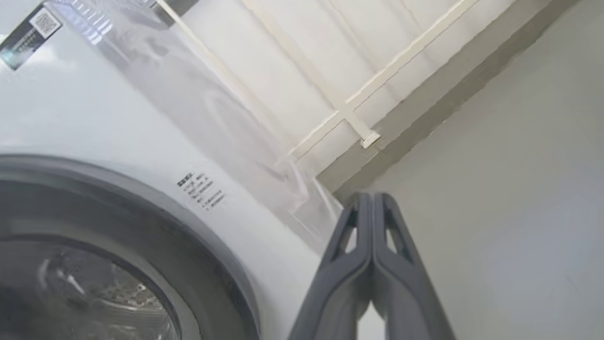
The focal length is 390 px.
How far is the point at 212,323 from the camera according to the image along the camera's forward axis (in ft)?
1.383

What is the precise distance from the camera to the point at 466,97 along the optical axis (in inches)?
45.04

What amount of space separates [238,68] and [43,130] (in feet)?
2.760

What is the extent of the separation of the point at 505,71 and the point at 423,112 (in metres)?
0.272

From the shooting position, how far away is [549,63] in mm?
924

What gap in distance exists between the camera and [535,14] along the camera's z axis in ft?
3.462

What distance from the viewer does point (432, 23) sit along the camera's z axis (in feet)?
3.854

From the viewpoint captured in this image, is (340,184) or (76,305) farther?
(340,184)

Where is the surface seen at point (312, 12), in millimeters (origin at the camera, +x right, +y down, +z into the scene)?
(28, -473, 1147)

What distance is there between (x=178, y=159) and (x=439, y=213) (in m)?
0.632

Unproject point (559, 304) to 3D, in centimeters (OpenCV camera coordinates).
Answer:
(35.7, 19.0, 50.9)

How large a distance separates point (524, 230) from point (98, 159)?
0.637m

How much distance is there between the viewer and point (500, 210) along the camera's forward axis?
71.5 centimetres

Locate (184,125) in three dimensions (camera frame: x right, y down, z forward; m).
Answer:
(-0.118, -0.046, 0.412)

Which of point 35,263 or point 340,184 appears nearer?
point 35,263

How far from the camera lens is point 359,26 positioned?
3.830 ft

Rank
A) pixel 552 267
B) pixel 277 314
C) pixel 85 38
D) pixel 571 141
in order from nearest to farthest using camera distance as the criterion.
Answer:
pixel 85 38 → pixel 277 314 → pixel 552 267 → pixel 571 141

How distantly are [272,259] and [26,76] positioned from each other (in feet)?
0.948

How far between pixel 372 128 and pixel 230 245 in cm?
95.5

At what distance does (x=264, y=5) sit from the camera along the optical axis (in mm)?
1129

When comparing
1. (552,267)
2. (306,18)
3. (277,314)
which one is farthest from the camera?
(306,18)

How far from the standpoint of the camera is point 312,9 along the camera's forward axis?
1.143m
